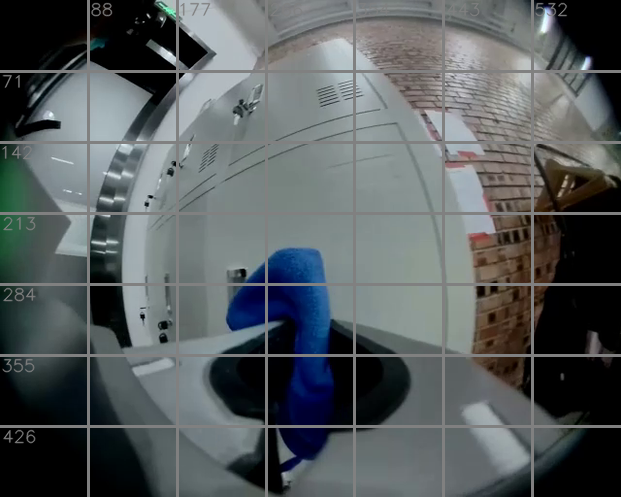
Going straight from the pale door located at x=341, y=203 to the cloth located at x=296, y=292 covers 0.095 meters.
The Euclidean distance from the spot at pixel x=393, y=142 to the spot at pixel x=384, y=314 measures 0.174 meters.
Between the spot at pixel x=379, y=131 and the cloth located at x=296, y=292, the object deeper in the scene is the spot at pixel x=379, y=131.
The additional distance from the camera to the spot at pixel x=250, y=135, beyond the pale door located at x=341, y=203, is 0.072 meters.
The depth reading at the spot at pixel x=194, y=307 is 0.219 meters.
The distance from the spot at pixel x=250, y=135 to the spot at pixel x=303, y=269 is 0.264 meters.
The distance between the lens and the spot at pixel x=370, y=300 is 0.121 meters.
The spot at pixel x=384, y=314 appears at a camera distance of 0.115 meters.
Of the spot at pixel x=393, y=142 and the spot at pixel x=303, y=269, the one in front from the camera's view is the spot at pixel x=303, y=269.
